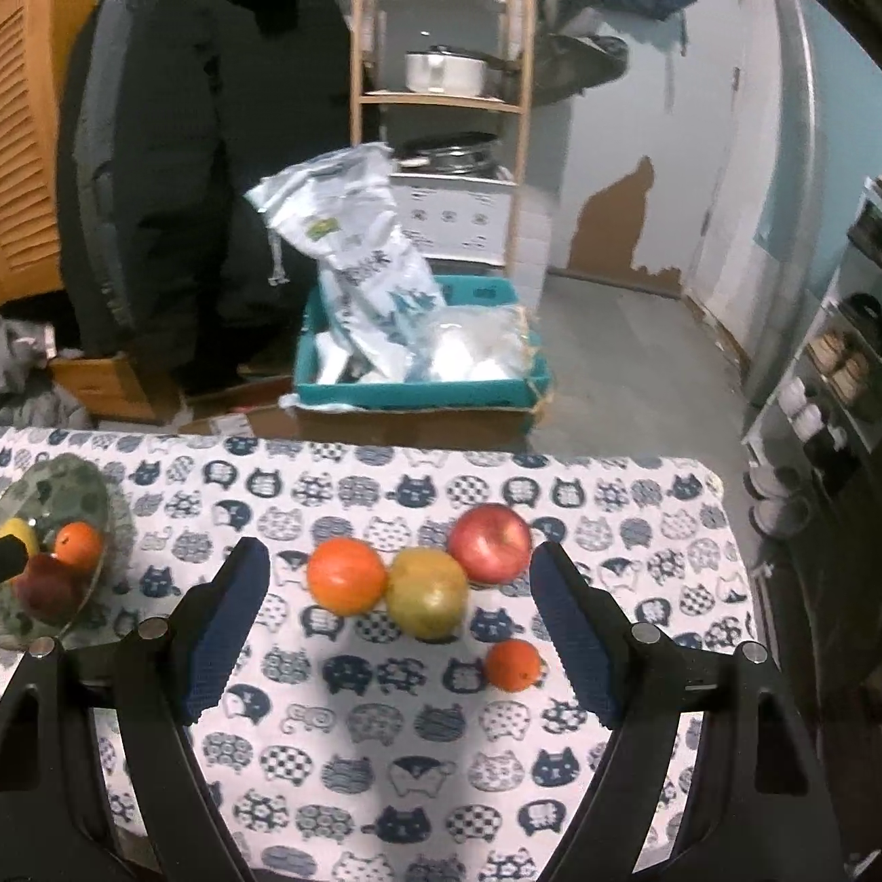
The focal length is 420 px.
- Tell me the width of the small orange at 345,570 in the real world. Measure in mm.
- approximately 64 mm
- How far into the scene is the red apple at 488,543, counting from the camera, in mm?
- approximately 321 mm
